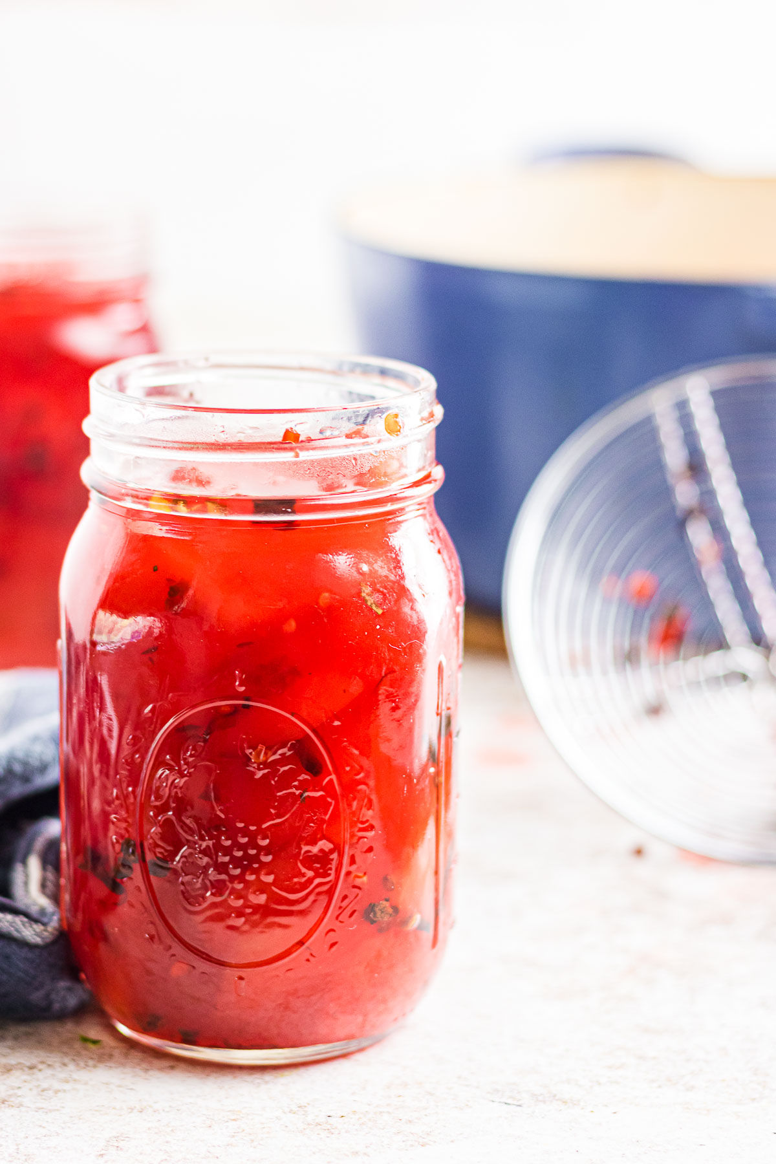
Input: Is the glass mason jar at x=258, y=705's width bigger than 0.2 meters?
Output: no
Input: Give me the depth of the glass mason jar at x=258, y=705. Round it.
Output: roughly 37 centimeters
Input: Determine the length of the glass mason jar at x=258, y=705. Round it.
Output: roughly 14 centimeters
